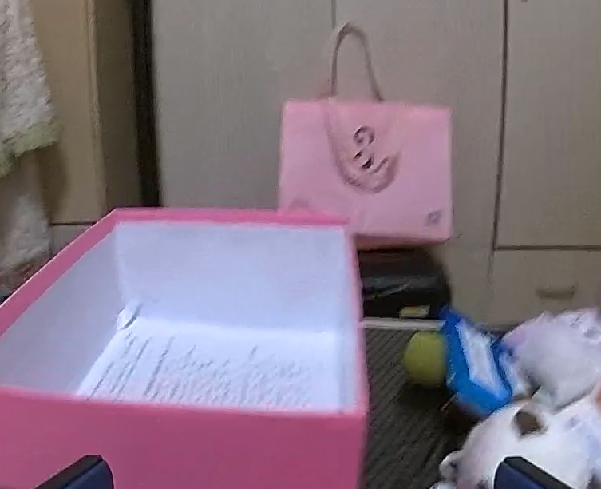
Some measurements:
open pink box in frame - Yes.
measured depth of point <531, 149> - 47 inches.
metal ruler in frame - No.
